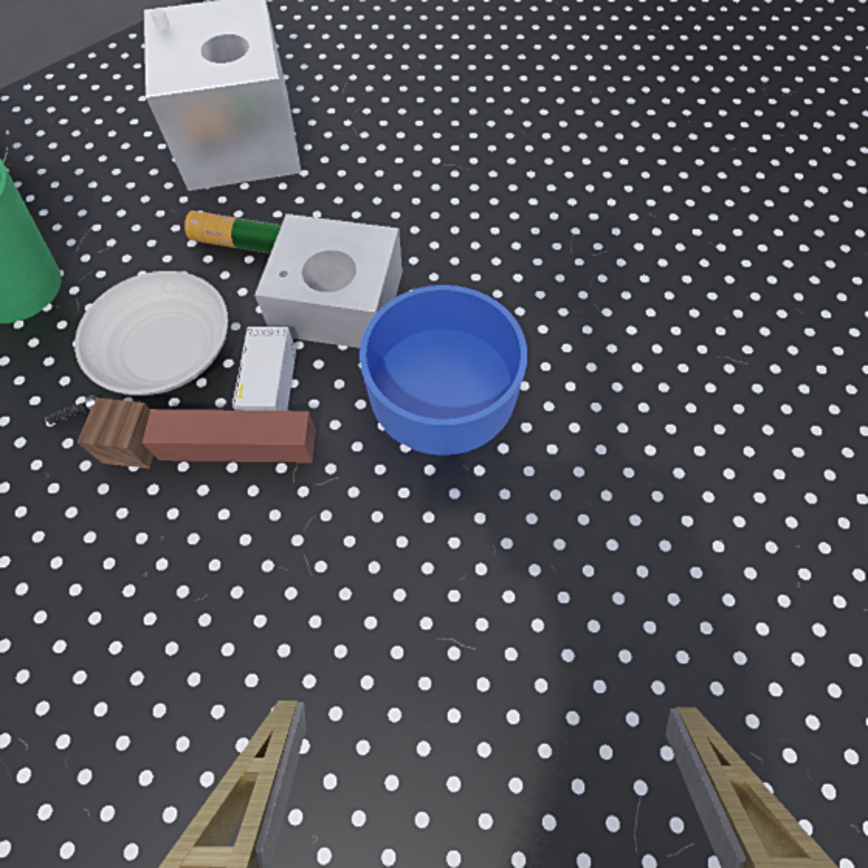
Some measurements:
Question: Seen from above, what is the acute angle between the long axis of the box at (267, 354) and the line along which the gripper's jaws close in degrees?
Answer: 89°

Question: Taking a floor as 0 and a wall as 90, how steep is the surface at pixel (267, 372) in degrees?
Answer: 0°

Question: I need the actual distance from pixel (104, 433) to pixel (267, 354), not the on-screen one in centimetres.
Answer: 10.2 cm

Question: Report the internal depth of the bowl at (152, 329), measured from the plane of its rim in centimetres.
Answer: 2.0 cm

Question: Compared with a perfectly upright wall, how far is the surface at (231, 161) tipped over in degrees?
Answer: 0°

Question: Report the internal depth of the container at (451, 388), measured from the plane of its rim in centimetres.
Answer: 3.8 cm

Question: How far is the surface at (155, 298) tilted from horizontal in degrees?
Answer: 40°

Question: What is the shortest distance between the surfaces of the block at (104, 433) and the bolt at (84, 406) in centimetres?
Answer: 1.5 cm

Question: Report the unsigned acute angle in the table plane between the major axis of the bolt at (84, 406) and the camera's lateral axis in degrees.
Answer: 27°

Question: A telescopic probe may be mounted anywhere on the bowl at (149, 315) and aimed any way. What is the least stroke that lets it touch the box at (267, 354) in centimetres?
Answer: 1.3 cm

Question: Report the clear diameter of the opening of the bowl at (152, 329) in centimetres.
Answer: 9.0 cm

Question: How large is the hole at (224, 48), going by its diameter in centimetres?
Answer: 3.4 cm

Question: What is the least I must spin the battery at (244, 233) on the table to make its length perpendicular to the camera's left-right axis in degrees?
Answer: 77°

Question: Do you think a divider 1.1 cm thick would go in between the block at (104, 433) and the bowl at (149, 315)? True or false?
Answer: false

